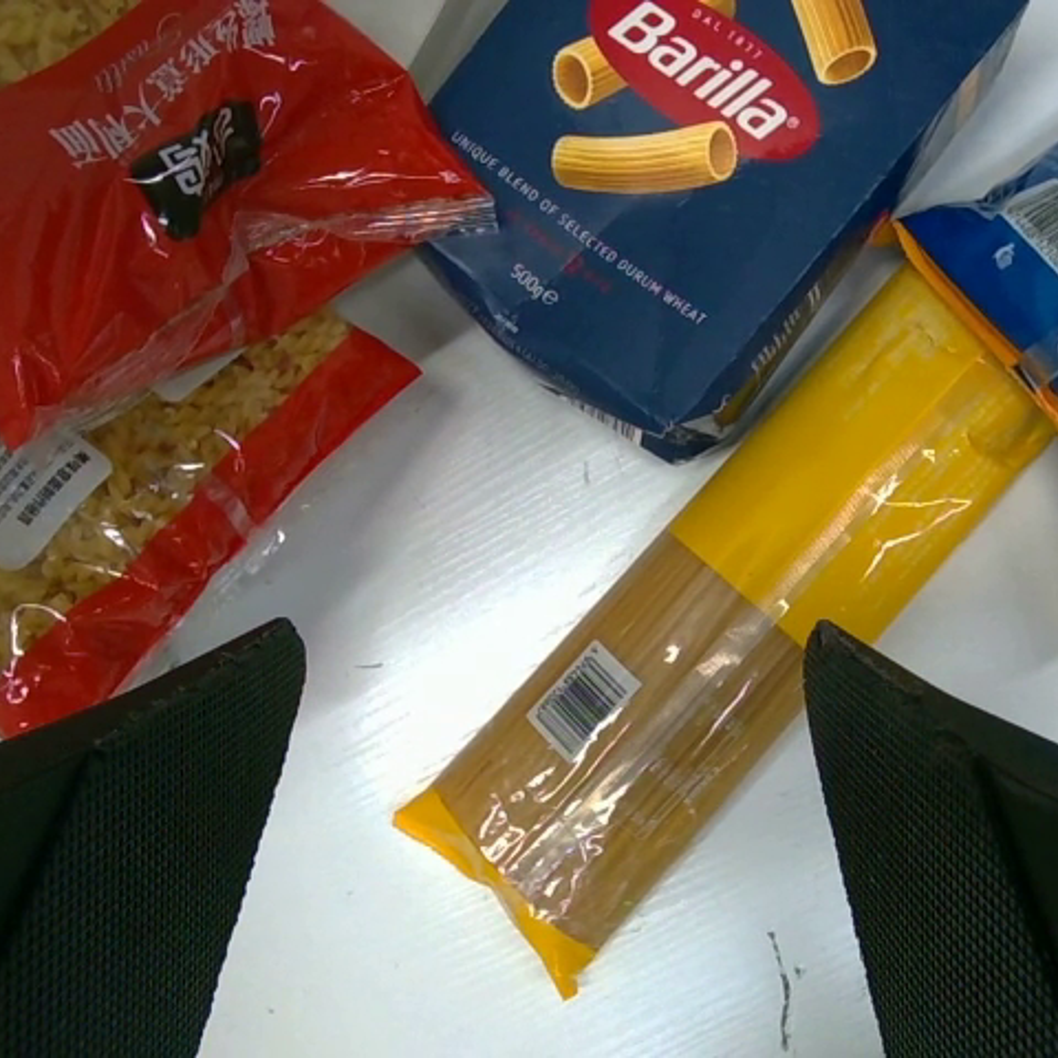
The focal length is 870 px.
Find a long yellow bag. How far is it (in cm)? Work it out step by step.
Position in the image: (618, 750)
Opposite edges: (496, 892), (989, 360)
Size in pixels = sqrt((989 - 496)^2 + (892 - 360)^2) = 725 px
Real size: about 25.1 cm
Depth = focal length * real size / size in pixels = 870 * 25.1 / 725 = 30.1 cm
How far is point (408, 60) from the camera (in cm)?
29.8
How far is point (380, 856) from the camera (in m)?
0.340
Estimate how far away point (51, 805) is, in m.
0.079
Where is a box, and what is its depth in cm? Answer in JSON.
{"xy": [693, 164], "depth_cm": 27.7}
